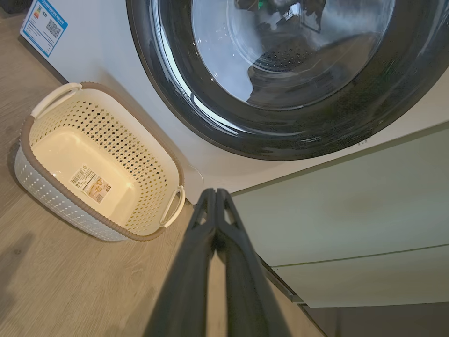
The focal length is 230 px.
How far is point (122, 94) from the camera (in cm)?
50.9
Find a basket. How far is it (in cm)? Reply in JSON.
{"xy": [24, 135], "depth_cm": 31.9}
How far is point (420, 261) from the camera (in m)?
0.665
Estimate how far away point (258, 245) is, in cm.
80.2
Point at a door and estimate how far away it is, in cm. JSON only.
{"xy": [180, 103], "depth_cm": 45.2}
